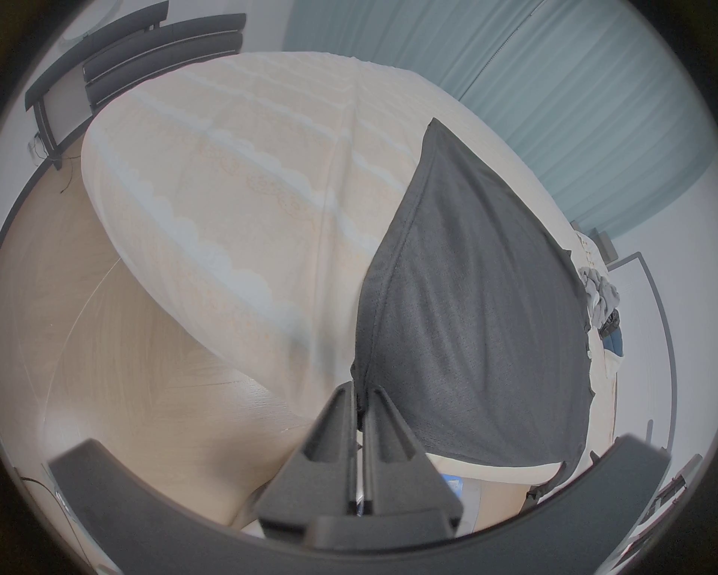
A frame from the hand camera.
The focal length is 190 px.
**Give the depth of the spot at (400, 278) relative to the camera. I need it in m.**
0.130m

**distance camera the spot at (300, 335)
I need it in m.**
0.097m

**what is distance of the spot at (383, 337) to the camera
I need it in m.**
0.118m

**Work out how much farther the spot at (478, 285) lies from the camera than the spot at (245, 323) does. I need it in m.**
0.071m

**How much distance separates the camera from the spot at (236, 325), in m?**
0.092m

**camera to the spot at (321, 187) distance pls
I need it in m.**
0.130m

